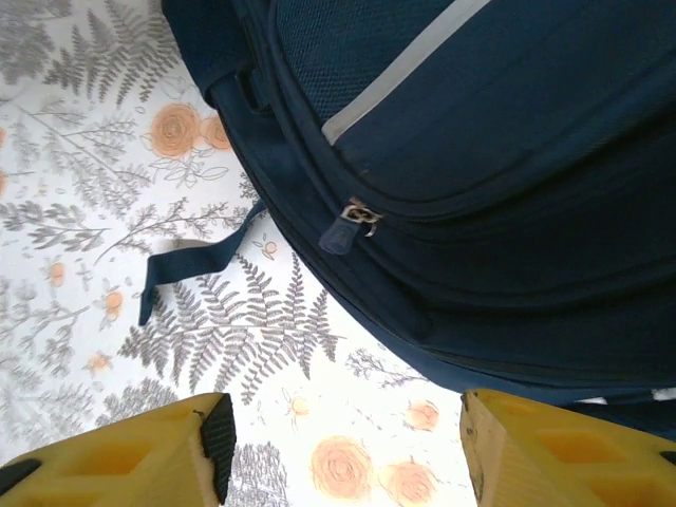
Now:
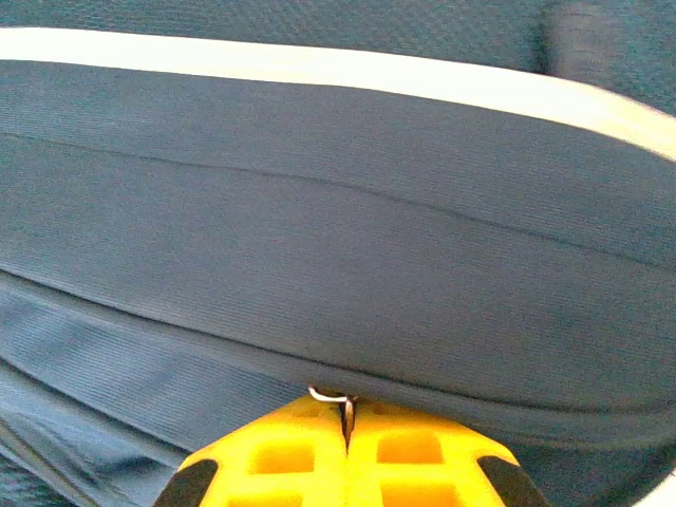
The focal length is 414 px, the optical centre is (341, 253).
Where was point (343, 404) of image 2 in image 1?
moved
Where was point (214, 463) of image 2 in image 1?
on the gripper
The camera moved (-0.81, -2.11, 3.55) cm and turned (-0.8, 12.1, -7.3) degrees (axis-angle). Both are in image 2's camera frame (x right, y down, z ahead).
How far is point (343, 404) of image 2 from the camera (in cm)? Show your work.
Match in image 1: it moved, so can't triangulate
Depth ≈ 8.2 cm
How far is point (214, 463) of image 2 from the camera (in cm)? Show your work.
Match in image 1: it moves with the camera, so can't triangulate
Depth ≈ 6.2 cm
